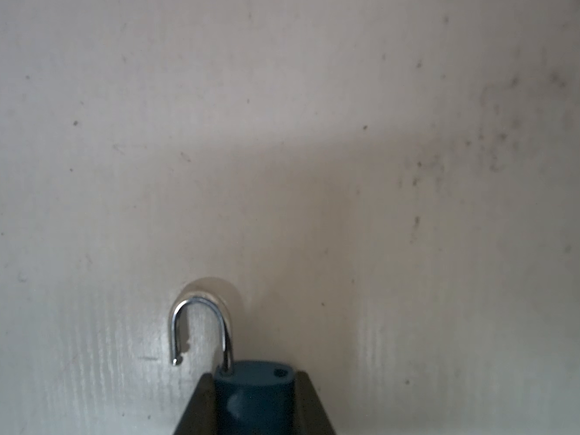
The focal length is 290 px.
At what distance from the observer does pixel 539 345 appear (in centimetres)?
10.0

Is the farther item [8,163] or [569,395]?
[569,395]

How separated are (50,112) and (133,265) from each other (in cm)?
5.0

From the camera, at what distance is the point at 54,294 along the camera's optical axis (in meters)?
0.088

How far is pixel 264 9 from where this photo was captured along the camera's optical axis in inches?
3.23

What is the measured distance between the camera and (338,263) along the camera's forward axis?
94 millimetres

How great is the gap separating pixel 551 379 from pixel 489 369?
19 millimetres

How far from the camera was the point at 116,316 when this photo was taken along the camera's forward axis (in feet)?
0.298

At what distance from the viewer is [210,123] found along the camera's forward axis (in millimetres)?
85

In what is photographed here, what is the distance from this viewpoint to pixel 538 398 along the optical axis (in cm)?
10.2

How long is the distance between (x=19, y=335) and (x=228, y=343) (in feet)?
0.236

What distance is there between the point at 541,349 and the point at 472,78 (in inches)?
3.15

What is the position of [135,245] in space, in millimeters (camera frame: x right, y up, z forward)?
(-50, -8, 88)

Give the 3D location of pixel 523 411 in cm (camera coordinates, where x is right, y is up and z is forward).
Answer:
(7.4, -5.8, 10.3)

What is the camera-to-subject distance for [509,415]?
103 mm

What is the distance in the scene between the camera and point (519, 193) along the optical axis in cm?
9.4

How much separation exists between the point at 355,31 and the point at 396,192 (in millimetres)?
44

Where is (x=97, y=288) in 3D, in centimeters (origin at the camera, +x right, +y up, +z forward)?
(-6.4, -2.2, 8.9)

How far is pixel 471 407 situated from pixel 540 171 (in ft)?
0.236

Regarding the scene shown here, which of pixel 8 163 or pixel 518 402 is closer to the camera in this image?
pixel 8 163
